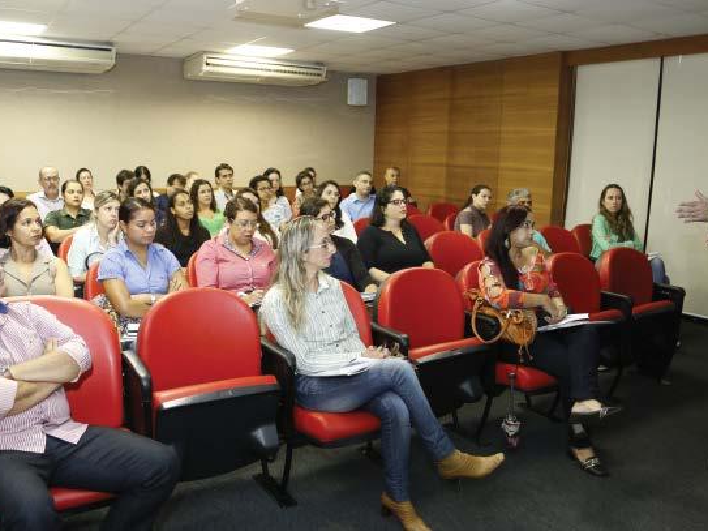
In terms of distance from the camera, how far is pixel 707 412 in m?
4.07

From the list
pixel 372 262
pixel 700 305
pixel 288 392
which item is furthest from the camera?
pixel 700 305

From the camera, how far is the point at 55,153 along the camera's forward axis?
28.7 feet

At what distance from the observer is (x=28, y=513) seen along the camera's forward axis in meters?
1.87

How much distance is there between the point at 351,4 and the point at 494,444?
384 centimetres

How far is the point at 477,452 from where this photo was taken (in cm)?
342

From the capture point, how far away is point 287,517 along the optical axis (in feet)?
9.13

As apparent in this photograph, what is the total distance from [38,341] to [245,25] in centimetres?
520

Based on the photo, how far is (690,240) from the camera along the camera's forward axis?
6714mm

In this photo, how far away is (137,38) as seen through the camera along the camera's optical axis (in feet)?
24.9

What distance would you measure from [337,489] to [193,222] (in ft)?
9.15

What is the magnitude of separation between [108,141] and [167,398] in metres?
7.55

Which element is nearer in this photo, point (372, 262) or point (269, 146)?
point (372, 262)

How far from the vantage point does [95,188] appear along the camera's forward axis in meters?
9.14

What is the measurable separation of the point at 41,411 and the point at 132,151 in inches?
303

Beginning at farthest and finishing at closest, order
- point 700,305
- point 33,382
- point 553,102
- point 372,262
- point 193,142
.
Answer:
point 193,142, point 553,102, point 700,305, point 372,262, point 33,382

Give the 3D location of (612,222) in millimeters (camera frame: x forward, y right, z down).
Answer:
(5752, 2297, -383)

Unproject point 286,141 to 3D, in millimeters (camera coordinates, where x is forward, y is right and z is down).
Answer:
(10496, -1089, -1994)

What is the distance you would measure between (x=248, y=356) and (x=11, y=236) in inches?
61.5

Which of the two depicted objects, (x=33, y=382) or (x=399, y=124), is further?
(x=399, y=124)

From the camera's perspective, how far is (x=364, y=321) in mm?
3066

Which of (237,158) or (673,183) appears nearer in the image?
(673,183)

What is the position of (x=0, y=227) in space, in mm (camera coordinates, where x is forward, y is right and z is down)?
(3358, -1806, -194)
